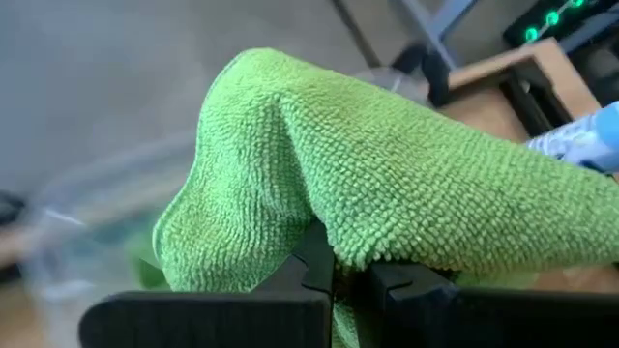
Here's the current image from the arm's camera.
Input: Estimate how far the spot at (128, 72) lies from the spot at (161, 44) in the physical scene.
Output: 7.4 in
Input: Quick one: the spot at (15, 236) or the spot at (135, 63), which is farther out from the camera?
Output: the spot at (135, 63)
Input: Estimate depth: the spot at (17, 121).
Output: 43.9 in
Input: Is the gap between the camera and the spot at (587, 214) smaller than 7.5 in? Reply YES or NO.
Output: YES
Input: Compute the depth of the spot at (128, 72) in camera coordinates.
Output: 49.8 in
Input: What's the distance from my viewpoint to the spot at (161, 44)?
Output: 52.7 in
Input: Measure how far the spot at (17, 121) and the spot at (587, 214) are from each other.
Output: 60.8 in
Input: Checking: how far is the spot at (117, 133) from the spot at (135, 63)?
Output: 12.7 in
